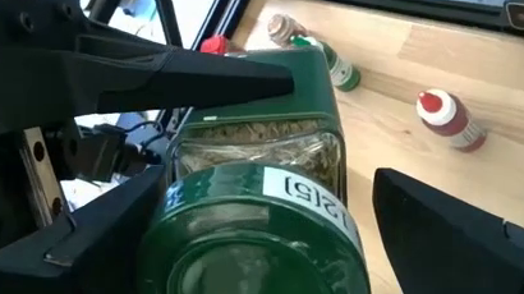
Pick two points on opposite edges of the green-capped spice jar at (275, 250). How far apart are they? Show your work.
Real size ≈ 4.0 cm
Edges: (141, 250), (362, 250)
Size in pixels = 362 - 141 = 221 px
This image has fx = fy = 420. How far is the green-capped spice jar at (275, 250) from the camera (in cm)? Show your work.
Distance = focal length · real size / size in pixels = 420 · 4.0 / 221 = 7.6 cm
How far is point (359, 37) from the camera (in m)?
0.527
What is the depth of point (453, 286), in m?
0.073
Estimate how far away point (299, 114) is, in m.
0.104
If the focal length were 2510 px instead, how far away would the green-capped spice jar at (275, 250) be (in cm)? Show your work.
Distance = focal length · real size / size in pixels = 2510 · 4.0 / 221 = 45.4 cm
